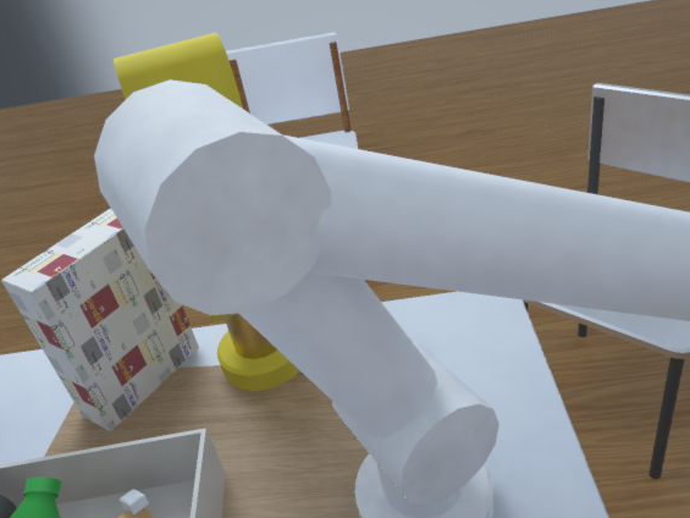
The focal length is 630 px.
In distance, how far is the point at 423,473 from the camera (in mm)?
501

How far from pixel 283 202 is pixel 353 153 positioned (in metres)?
0.062

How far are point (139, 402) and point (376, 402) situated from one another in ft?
1.466

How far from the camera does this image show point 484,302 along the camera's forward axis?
85.8cm

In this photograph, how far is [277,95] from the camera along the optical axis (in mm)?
2458

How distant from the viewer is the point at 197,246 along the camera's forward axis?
309 millimetres

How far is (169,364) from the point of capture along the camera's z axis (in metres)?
0.829

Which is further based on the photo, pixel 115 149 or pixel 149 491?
pixel 149 491

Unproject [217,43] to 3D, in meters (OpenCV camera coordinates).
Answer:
(-0.112, -0.190, 0.558)

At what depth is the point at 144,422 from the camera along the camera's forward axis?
0.777 m

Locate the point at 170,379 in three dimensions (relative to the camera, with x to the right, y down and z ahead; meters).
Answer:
(-0.228, 0.157, 0.831)

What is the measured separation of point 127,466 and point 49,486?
91 mm

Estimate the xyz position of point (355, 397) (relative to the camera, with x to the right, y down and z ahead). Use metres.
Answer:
(0.008, 0.099, 0.456)

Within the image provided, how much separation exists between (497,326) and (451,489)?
31.9 centimetres

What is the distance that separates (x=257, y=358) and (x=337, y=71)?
1.818m

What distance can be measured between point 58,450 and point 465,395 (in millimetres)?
523

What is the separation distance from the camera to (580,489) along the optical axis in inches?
24.26

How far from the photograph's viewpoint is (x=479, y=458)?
0.536 meters

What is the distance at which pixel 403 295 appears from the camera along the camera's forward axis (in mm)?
2389
